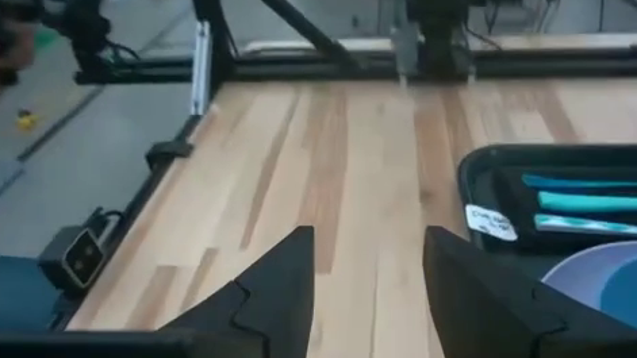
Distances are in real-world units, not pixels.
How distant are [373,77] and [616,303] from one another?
512 mm

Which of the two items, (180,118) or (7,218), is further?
(7,218)

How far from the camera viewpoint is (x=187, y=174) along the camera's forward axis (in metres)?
0.569

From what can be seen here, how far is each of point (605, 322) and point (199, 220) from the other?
1.552 feet

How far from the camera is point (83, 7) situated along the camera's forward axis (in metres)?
0.727

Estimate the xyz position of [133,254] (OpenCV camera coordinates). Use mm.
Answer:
(-195, 79, 468)

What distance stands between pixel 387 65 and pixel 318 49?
0.118m

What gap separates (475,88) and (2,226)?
1.854 meters

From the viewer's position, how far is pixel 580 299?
36.0 centimetres

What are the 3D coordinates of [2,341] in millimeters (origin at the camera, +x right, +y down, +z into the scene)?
(-26, 13, 36)

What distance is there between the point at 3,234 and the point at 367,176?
1.738 m

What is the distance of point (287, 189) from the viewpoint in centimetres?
53.0

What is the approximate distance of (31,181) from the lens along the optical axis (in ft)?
6.416

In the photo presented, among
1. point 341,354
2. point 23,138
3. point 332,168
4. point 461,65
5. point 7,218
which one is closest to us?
point 341,354

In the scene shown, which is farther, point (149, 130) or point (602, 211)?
point (149, 130)

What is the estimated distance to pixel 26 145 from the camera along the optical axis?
2.181m

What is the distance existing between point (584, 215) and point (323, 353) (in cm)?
30.2

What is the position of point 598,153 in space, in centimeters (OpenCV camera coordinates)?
(33.1, -3.0, 50.9)

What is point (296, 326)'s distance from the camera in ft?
0.263

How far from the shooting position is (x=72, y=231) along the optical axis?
1.397 feet

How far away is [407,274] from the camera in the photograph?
1.369 ft

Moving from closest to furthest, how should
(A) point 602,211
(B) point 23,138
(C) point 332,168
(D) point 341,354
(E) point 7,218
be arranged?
(D) point 341,354, (A) point 602,211, (C) point 332,168, (E) point 7,218, (B) point 23,138

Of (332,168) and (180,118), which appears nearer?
(332,168)
